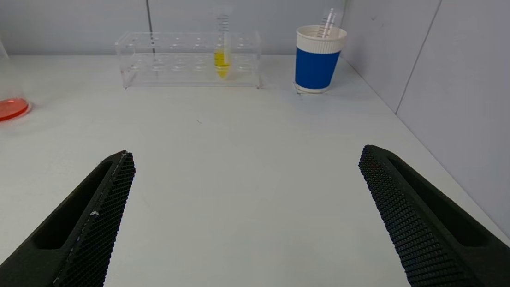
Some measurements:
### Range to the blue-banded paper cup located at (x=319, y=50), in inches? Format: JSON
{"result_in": 18}

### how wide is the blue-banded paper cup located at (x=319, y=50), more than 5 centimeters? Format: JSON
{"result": true}

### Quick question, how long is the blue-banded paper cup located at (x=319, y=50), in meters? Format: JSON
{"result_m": 0.09}

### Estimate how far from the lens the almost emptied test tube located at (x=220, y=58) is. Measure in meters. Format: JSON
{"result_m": 0.50}

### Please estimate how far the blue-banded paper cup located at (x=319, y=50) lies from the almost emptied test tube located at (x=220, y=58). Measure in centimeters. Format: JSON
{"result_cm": 16}

